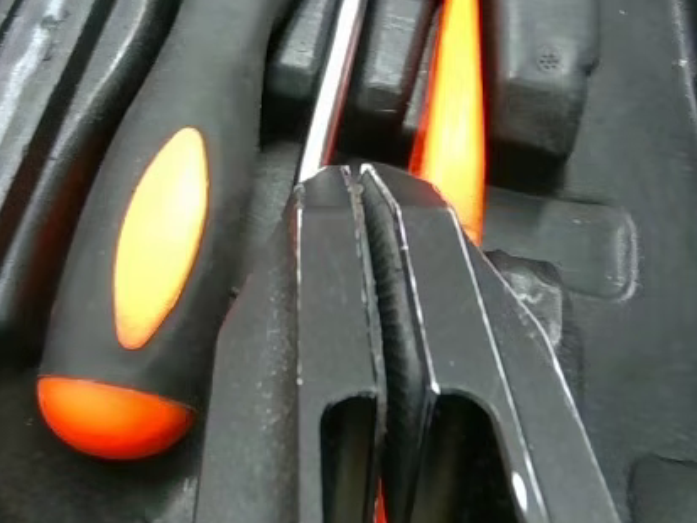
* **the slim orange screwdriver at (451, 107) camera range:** 10.9 cm.
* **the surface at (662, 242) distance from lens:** 12.3 cm.
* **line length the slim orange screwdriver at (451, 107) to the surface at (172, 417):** 6.5 cm.
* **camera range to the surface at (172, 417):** 8.4 cm.
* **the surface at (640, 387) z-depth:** 11.2 cm.
